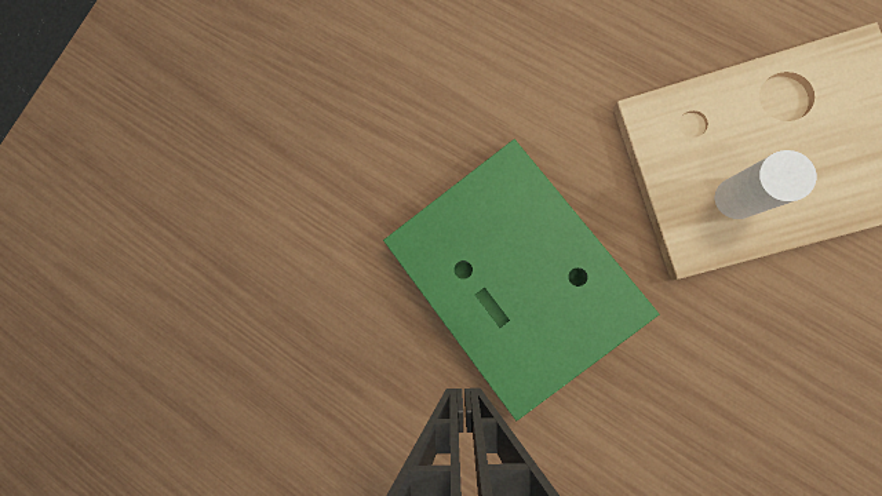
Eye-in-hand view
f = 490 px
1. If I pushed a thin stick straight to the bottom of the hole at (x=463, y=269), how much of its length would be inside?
1.2 cm.
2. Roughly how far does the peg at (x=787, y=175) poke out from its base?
4.7 cm.
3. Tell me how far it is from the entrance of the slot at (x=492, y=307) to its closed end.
0.7 cm.
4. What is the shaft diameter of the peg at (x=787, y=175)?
2.3 cm.
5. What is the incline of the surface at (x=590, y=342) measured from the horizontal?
0 degrees.
